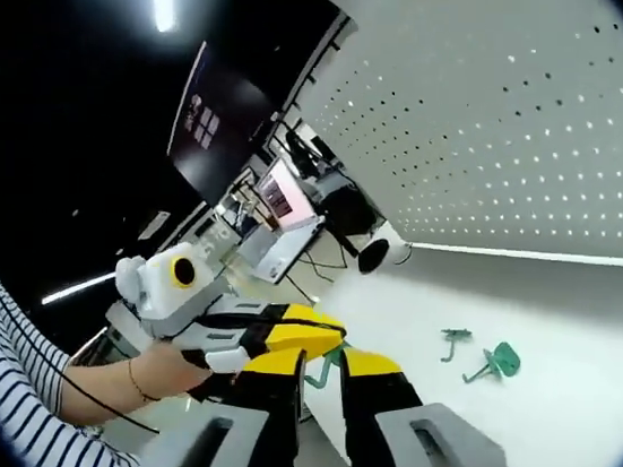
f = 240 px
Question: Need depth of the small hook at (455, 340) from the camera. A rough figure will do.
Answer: 25 centimeters

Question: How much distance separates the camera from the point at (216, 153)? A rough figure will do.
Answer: 74 centimeters

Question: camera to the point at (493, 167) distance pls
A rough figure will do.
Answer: 21 centimeters

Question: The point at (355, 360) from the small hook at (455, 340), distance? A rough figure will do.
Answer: 25 centimeters

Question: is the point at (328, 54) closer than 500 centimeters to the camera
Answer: yes

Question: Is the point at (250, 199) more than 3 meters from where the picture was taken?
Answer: yes

